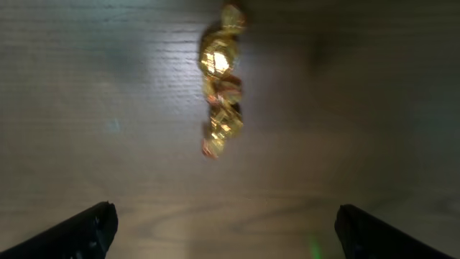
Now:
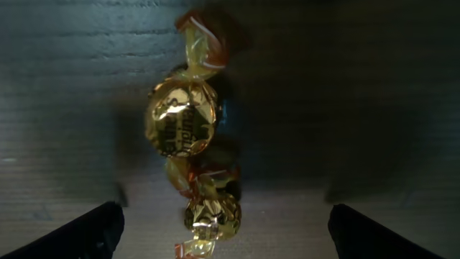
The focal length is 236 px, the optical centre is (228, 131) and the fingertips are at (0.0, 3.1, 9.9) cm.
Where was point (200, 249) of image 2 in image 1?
[218, 145]
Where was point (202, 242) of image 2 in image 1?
[219, 140]
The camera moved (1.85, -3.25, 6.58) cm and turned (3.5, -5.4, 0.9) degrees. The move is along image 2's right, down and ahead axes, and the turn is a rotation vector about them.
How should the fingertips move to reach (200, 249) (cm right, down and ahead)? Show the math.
Match in image 1: (218, 145)
Lens distortion: small
With the camera's turn undone = (218, 145) rotated by (-3.5, 5.4, -0.9) degrees = (241, 160)
Parallax in y = 160 - 249 = -89 px
Pixels from centre = 160 - 131 = 29 px
Depth = (focal length * move down - pixels from centre * move ahead) / parallax = (236 * (-3.25) - 29 * 6.58) / (-89) = (-767 - 190.82) / (-89) = -957.82 / (-89) = 10.8 cm
Right of the camera = (x - centre x) * depth / focal length = (200 - 228) * 10.8 / 236 = -1.3 cm
Down from the camera = (y - centre y) * depth / focal length = (249 - 131) * 10.8 / 236 = 5.4 cm
Offset = (right, down, depth) - fingertips = (-1.3, 5.4, 10.8) - (0.0, 3.1, 9.9) = (-1.3, 2.3, 0.9) cm
Between the fingers? no
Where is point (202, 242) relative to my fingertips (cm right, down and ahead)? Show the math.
Match in image 1: (219, 140)
Lens distortion: small
With the camera's turn undone = (219, 140) rotated by (-3.5, 5.4, -0.9) degrees = (242, 154)
Parallax in y = 154 - 242 = -88 px
Pixels from centre = 154 - 131 = 23 px
Depth = (focal length * move down - pixels from centre * move ahead) / parallax = (236 * (-3.25) - 23 * 6.58) / (-88) = (-767 - 151.34) / (-88) = -918.34 / (-88) = 10.4 cm
Right of the camera = (x - centre x) * depth / focal length = (202 - 228) * 10.4 / 236 = -1.1 cm
Down from the camera = (y - centre y) * depth / focal length = (242 - 131) * 10.4 / 236 = 4.9 cm
Offset = (right, down, depth) - fingertips = (-1.1, 4.9, 10.4) - (0.0, 3.1, 9.9) = (-1.1, 1.8, 0.5) cm
Between the fingers? no
